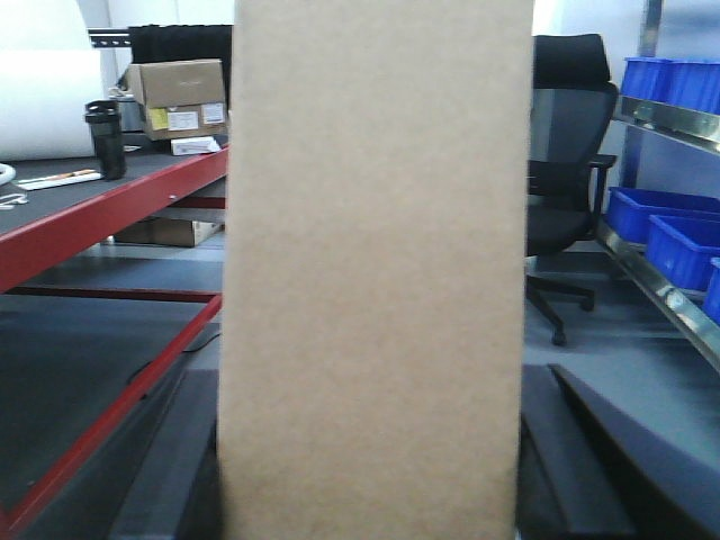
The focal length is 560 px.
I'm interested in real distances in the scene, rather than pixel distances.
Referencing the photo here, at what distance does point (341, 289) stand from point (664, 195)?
2.776m

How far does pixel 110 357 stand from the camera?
216.7cm

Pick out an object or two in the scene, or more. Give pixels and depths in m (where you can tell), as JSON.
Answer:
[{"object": "slim tan cardboard box", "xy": [378, 282], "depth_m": 0.082}, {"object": "shiny steel shelf", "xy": [664, 296]}]

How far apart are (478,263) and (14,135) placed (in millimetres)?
1667

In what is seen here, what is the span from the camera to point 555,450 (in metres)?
0.079

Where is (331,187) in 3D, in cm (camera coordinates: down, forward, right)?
(-1.0, 8.2, -0.4)

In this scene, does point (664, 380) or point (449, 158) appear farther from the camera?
point (664, 380)

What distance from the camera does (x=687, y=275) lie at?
5.469 feet

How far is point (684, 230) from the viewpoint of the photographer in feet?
6.705

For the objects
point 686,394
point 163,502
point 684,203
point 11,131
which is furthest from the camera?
point 684,203

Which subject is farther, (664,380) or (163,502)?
(664,380)

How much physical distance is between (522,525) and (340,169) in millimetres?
59

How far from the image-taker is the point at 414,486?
0.084 m

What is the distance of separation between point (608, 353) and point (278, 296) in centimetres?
234.6

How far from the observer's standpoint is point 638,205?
2161 mm

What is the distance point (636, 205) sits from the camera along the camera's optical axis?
2.167 meters

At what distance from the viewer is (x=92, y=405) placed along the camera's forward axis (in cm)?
183.2

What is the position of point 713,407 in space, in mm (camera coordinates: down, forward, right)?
(517, 1846, 1177)
